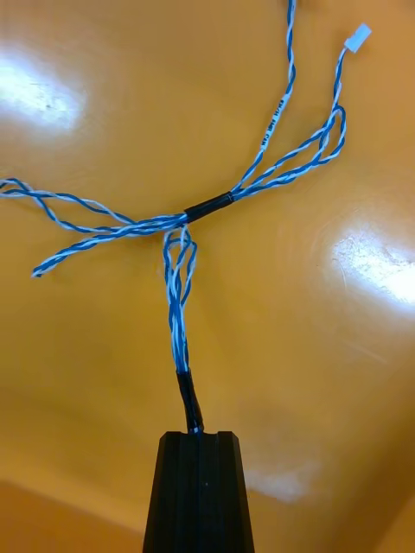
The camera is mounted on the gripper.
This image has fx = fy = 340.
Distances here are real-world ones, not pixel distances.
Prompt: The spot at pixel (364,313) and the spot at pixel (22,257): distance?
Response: Straight-line distance, the spot at pixel (364,313) to the spot at pixel (22,257): 6.1 inches.

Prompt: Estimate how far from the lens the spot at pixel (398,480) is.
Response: The image puts the spot at pixel (398,480) at a depth of 6.7 inches.

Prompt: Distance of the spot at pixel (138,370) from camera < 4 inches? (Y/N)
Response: N.

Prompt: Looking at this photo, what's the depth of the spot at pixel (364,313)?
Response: The camera is separated from the spot at pixel (364,313) by 6.2 inches.

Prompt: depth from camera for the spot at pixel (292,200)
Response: In camera coordinates, the spot at pixel (292,200) has a depth of 5.8 inches.

